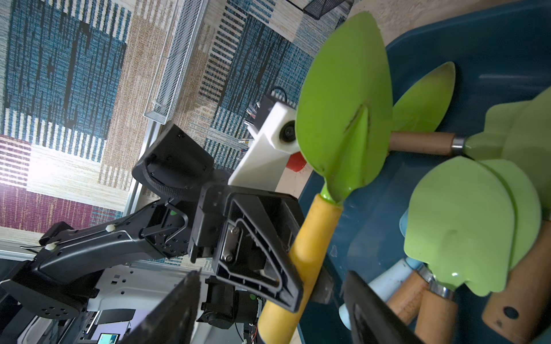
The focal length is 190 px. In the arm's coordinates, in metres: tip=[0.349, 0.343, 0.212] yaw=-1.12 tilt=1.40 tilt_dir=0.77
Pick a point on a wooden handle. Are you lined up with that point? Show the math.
Wooden handle: at (435, 326)
Where the gripper would land, going straight down: (475, 316)
Offset right in the picture ≈ -0.020 m
Offset up in the picture ≈ -0.006 m
Picture right, in the arm's axes = (cos(yaw), sin(yaw)) = (cos(-1.12), sin(-1.12)) = (0.436, -0.900)
Picture up, in the arm's axes = (-sin(yaw), cos(yaw)) = (0.900, 0.436)
Move = offset right * picture right + offset up * picture up = -0.020 * (0.436, -0.900) + (-0.006) * (0.900, 0.436) = (-0.014, 0.015) m
Goal = tip + move = (0.349, 0.343) + (-0.014, 0.015) = (0.335, 0.358) m
Distance to move = sqrt((-0.014)^2 + 0.015^2) = 0.021 m
Lined up (within 0.02 m)? 0.021 >= 0.02, so no
